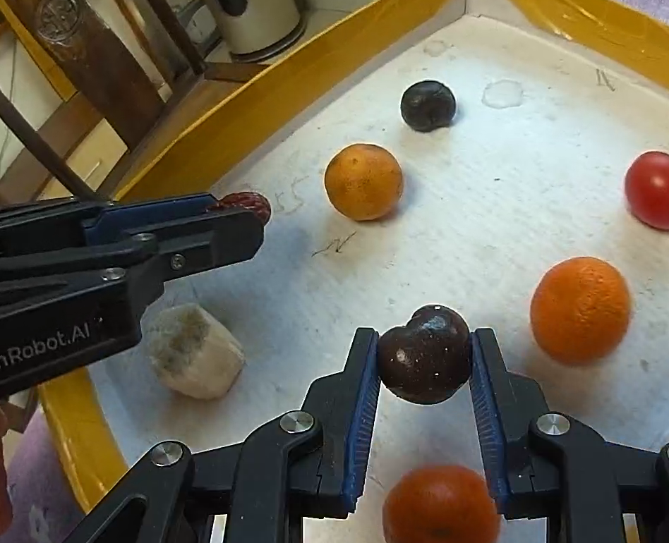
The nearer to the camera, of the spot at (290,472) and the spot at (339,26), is the spot at (290,472).
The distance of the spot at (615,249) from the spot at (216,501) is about 160 millimeters.
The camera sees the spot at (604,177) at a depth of 158 millimeters.
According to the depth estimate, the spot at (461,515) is 101 millimeters from the camera.
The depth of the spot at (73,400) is 158 millimeters.
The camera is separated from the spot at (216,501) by 71 millimeters.
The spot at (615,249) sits 144 millimeters from the camera.
